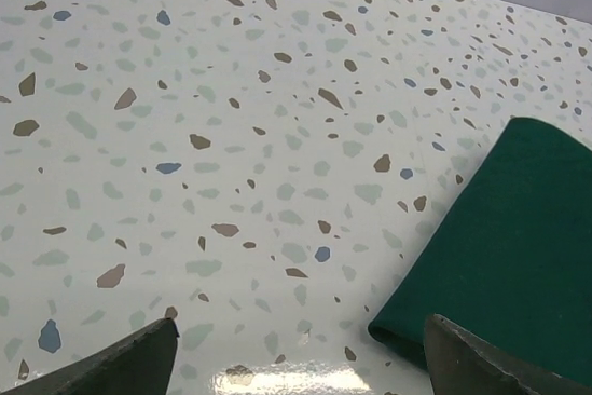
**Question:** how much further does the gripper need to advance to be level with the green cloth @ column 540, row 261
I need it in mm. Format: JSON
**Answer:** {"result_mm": 132}

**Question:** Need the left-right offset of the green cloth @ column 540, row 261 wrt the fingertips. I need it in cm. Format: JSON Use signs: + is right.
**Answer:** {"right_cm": 18}

